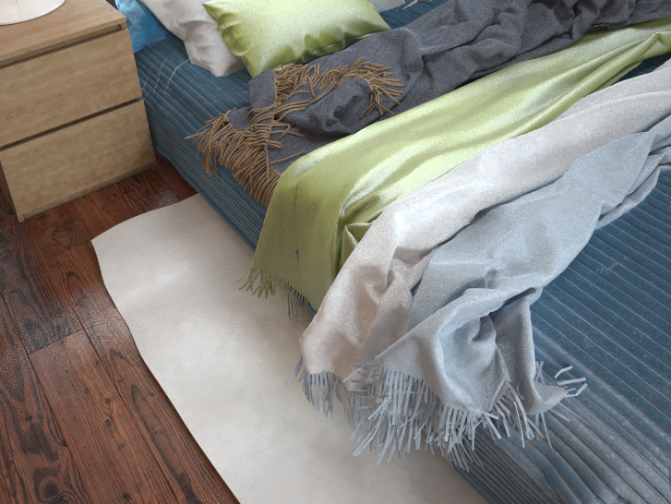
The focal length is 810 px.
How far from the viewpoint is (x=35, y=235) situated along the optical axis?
2.24 m

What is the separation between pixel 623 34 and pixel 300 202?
1.05 metres

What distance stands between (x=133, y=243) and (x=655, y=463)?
4.47ft

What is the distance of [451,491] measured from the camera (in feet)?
5.15

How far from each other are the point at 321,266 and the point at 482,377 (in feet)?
1.42

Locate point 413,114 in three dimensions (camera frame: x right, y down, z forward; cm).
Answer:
(18, -32, 188)

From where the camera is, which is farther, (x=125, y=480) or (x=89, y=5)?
(x=89, y=5)

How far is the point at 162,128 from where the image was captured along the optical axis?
2.31 m

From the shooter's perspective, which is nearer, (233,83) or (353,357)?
(353,357)

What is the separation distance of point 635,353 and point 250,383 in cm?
78

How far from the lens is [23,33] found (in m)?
2.08

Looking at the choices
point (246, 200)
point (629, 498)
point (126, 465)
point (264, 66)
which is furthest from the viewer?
point (264, 66)

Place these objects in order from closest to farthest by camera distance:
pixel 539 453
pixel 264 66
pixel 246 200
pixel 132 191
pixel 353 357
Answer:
pixel 539 453 → pixel 353 357 → pixel 246 200 → pixel 264 66 → pixel 132 191

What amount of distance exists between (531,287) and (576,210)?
0.21 metres

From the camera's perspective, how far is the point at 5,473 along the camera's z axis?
1.68 meters

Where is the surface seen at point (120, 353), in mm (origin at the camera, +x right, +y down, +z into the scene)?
(-489, 225, 1897)

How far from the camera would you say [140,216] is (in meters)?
2.23

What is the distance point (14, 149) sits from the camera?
7.02 feet

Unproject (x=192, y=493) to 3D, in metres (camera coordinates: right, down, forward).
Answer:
(-0.27, 0.44, 1.62)

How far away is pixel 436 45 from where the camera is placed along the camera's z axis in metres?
2.05

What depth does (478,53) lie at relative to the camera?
2002 millimetres

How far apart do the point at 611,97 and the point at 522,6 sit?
384 millimetres

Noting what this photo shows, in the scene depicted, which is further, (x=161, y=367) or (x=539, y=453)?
(x=161, y=367)
